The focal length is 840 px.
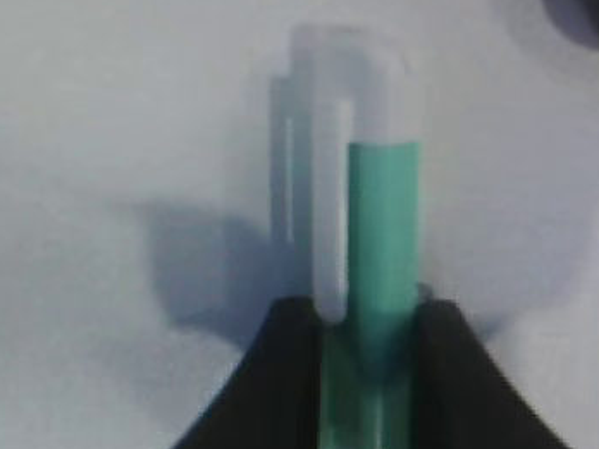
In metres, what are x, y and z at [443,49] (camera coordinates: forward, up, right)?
(0.112, 0.024, 0.019)

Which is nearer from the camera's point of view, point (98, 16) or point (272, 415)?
point (272, 415)

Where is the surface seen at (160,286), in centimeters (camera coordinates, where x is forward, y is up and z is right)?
(12.2, -0.9, -1.9)

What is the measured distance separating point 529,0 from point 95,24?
5.8 centimetres

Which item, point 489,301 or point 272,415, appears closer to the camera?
point 272,415

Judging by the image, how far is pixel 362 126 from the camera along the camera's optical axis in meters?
0.114

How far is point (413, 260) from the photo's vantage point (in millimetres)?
117

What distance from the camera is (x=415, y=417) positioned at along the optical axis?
0.357ft

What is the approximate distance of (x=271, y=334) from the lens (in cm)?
10.8

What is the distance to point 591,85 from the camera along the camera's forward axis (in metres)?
0.113

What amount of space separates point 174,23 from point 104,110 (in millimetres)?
15

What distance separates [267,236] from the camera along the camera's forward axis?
4.72 inches

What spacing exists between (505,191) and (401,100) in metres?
0.020

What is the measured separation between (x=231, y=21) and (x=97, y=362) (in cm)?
5.2

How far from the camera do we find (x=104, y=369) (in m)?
0.126

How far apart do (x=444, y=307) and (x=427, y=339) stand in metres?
0.013

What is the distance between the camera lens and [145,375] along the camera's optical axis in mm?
126

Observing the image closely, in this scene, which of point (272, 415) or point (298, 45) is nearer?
point (272, 415)

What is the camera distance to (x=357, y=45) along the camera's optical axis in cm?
11.2

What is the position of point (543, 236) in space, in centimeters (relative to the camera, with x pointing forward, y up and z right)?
(12.0, -0.2, 3.5)
